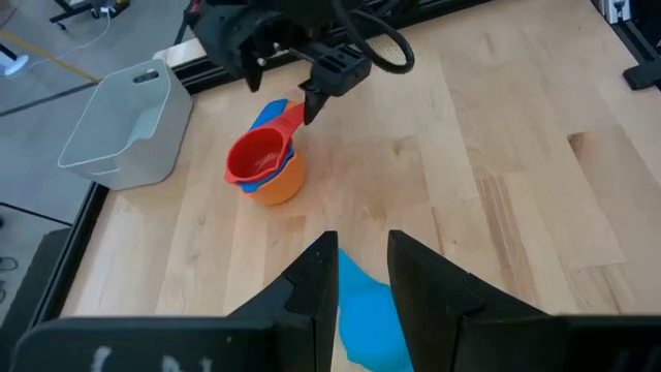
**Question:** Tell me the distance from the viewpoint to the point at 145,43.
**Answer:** 278.3 cm.

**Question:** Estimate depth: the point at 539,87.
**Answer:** 36.6 cm.

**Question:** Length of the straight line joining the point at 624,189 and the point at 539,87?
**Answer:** 13.9 cm.

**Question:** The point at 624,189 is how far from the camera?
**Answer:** 28.7 cm.

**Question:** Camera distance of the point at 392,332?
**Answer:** 25.7 cm.

